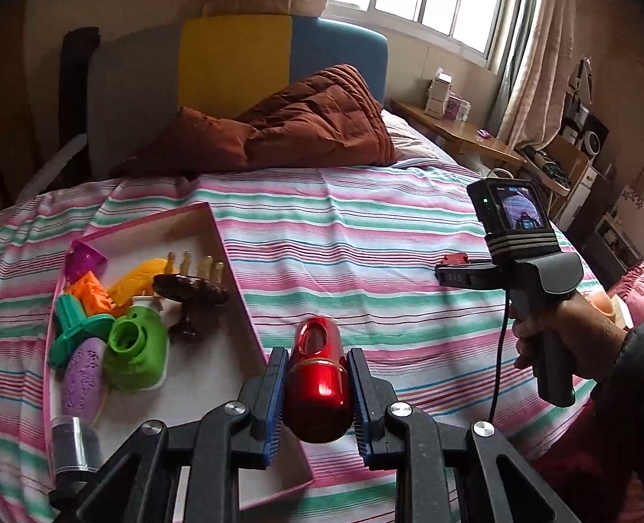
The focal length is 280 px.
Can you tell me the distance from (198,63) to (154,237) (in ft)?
2.52

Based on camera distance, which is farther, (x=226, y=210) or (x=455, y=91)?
(x=455, y=91)

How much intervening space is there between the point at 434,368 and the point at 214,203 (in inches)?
12.97

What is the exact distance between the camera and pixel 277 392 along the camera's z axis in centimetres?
8.6

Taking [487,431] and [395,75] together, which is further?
[395,75]

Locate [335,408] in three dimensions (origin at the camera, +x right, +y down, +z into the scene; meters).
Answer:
(0.005, 0.050, 0.085)

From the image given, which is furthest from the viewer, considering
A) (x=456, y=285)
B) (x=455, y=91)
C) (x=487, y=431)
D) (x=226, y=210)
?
(x=455, y=91)

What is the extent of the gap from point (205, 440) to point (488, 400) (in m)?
0.26

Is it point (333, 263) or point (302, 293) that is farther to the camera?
point (333, 263)

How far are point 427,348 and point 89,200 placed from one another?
528mm

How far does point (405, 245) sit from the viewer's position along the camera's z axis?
361 mm

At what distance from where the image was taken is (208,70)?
69.9cm

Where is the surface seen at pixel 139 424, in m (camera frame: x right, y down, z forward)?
(-0.136, 0.118, 0.146)

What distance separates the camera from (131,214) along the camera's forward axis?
318mm

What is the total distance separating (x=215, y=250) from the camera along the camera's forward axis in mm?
280

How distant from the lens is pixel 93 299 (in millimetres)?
187

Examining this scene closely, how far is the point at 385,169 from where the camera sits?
0.54 meters

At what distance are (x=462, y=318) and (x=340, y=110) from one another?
47.4 centimetres

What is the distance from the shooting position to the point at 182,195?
1.201ft

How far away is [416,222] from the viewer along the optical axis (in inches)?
16.16

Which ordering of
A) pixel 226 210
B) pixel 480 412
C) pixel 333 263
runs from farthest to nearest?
pixel 226 210 > pixel 333 263 > pixel 480 412

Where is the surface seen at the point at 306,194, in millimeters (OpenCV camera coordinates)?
(-22, -101, 407)

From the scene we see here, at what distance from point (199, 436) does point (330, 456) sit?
13.9 cm
